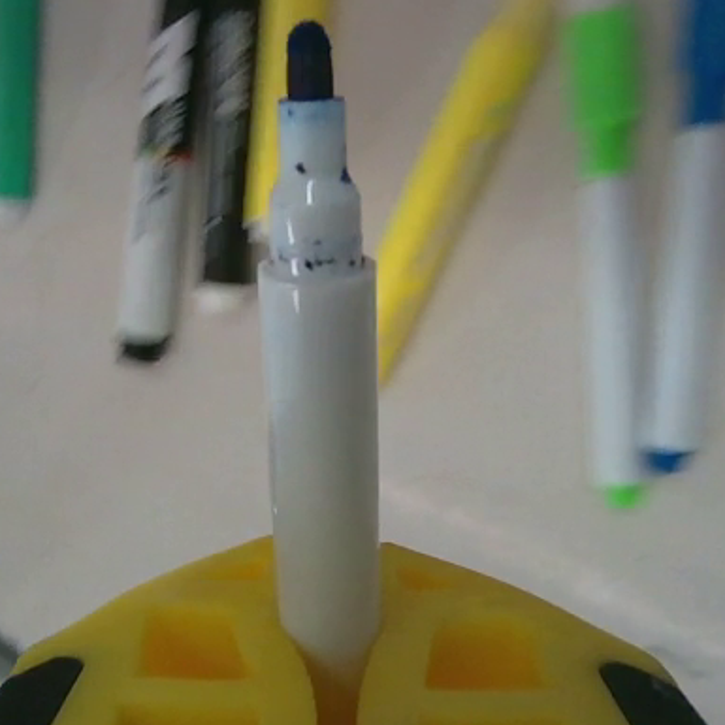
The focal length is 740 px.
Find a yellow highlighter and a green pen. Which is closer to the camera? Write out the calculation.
Yellow highlighter: pixel (498, 68), depth ~ 16.6 cm
Green pen: pixel (8, 179), depth ~ 25.8 cm
Compare the depths: 16.6 < 25.8
Closer: yellow highlighter
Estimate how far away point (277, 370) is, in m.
0.063
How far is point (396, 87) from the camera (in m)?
0.191
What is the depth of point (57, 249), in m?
0.262
